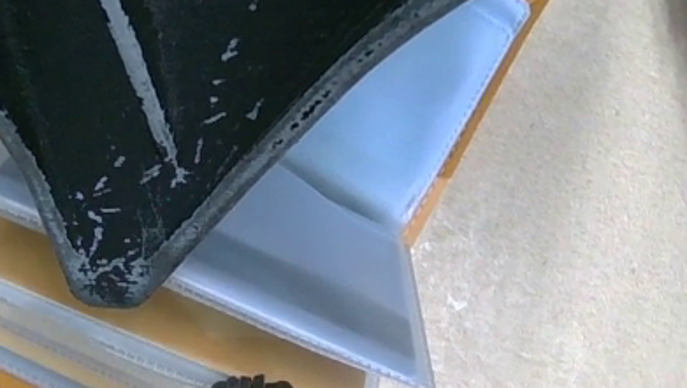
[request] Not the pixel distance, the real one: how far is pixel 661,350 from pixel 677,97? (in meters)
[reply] 0.070 m
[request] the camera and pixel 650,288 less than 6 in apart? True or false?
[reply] false
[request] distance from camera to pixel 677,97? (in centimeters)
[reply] 21.9 cm
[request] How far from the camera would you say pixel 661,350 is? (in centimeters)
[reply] 22.2 cm
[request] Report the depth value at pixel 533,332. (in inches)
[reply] 8.3 in
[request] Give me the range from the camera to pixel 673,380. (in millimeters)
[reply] 224 mm
